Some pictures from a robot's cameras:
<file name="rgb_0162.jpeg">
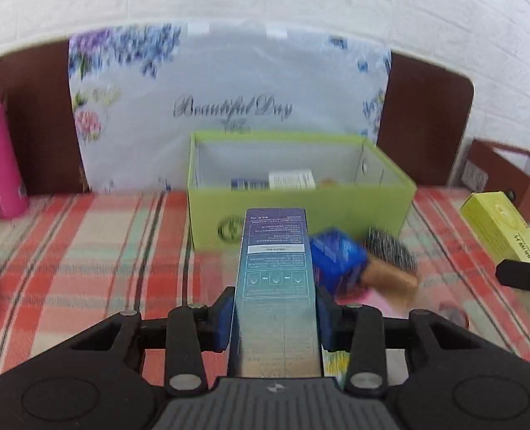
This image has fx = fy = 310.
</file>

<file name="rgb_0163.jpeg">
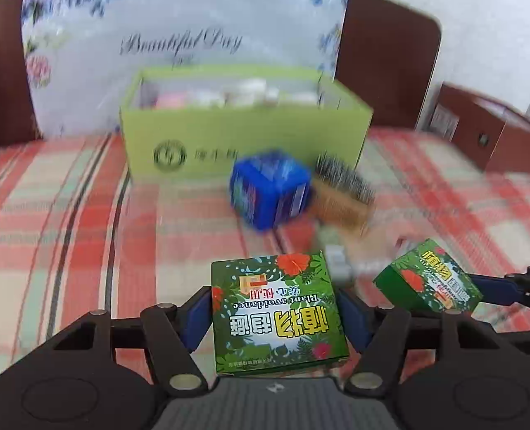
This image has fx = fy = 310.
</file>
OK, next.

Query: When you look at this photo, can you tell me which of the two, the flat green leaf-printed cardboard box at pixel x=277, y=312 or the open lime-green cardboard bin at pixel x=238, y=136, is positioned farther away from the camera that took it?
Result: the open lime-green cardboard bin
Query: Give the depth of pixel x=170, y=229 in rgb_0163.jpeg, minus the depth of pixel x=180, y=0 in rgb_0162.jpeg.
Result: -6.0 cm
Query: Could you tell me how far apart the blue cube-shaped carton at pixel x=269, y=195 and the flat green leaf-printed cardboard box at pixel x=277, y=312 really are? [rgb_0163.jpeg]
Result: 14.9 cm
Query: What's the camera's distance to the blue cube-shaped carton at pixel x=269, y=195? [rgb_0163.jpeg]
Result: 26.5 cm
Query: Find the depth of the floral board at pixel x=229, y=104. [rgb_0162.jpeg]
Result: 42.4 cm
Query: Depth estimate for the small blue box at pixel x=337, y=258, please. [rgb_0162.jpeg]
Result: 29.8 cm
